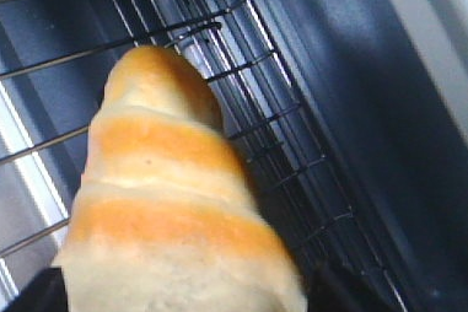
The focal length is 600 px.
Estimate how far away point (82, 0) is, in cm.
26.5
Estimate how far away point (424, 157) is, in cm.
29.5
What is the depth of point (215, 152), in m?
0.166
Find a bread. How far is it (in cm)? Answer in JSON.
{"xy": [187, 304], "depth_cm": 14.1}
